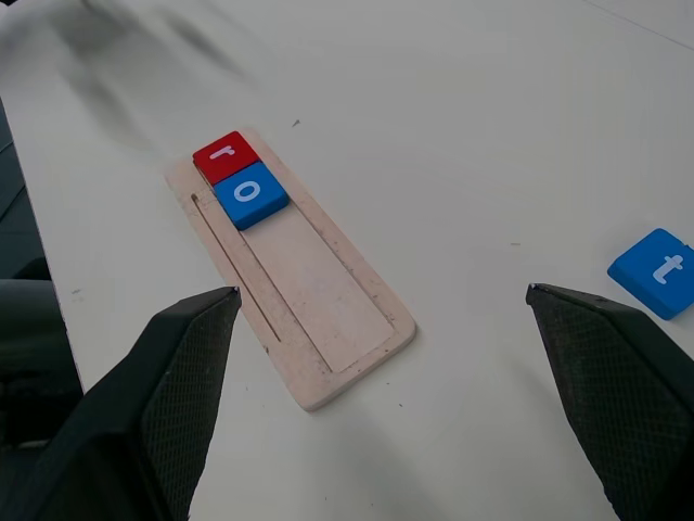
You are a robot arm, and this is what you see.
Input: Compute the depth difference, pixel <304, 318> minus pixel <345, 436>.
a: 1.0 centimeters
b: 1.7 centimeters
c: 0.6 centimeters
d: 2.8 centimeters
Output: d
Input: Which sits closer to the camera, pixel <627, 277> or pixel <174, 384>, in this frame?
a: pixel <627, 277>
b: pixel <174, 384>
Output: b
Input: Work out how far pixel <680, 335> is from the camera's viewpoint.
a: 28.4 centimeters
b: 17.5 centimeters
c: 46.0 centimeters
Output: b
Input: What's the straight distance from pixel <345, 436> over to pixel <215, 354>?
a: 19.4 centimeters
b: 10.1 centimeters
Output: b
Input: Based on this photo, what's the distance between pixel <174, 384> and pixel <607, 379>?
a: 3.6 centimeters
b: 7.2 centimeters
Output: b
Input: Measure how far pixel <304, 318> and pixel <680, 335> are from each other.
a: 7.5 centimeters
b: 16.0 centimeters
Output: b
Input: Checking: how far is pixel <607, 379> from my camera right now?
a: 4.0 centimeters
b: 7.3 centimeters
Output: b
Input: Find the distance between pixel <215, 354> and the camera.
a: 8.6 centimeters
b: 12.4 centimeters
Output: a
